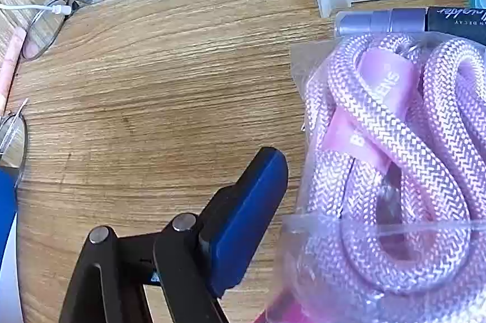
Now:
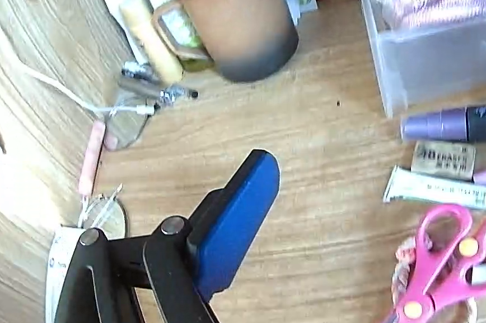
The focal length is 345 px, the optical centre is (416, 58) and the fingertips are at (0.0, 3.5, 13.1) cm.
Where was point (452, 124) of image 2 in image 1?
[404, 26]
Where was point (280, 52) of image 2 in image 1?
out of view
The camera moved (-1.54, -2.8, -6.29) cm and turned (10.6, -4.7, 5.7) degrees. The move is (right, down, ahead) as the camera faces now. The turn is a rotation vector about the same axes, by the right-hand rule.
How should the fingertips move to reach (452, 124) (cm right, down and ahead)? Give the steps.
In image 1: (404, 26)
Lens distortion: small
Corrected for the turn = (404, 26) rotated by (-10.6, 4.7, -5.7) degrees = (432, 90)
Parallax in y = 90 - 124 = -34 px
Pixels from centre = 90 - 58 = 32 px
Depth = (focal length * move down - pixels from centre * move ahead) / parallax = (345 * (-2.8) - 32 * (-6.29)) / (-34) = (-966 - (-201.28)) / (-34) = -764.72 / (-34) = 22.5 cm
Right of the camera = (x - centre x) * depth / focal length = (452 - 416) * 22.5 / 345 = 2.3 cm
Down from the camera = (y - centre y) * depth / focal length = (124 - 58) * 22.5 / 345 = 4.3 cm
From the fingertips = (right, down, depth) - fingertips = (2.3, 4.3, 22.5) - (0.0, 3.5, 13.1) = (2.3, 0.8, 9.4) cm
Between the fingers? no
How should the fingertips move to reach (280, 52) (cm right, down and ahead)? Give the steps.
In image 1: out of view, so can't triangulate
Depth: about 28.7 cm
Right of the camera: about -11.9 cm
Down from the camera: about -0.5 cm
From the fingertips = (right, down, depth) - fingertips = (-11.9, -0.5, 28.7) - (0.0, 3.5, 13.1) = (-11.9, -4.0, 15.6) cm
Between the fingers? no
